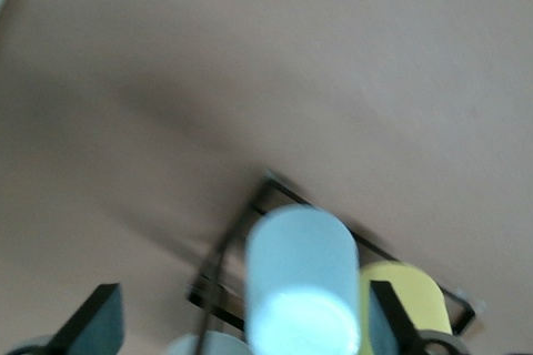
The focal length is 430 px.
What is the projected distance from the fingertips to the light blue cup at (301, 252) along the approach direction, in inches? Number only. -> 2.8
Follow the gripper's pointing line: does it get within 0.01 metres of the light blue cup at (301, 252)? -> nope
